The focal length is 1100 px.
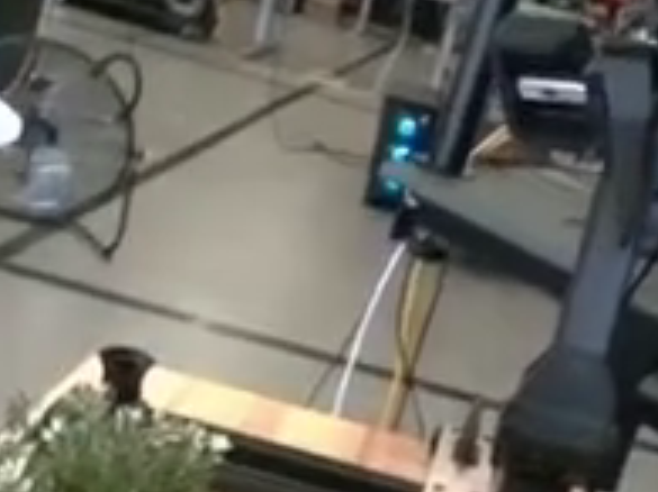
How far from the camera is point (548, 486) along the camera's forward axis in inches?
28.03

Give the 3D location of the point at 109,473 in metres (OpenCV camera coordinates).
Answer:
(-0.079, 0.085, 0.419)

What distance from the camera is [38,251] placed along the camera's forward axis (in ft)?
8.804

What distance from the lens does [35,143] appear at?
10.542ft

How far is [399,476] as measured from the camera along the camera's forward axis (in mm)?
763

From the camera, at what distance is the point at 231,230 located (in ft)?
9.946

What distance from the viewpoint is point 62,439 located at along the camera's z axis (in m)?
0.425

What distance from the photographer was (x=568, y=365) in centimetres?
70.0

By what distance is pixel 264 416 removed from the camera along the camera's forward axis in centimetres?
79.7

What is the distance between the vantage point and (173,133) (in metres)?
3.557
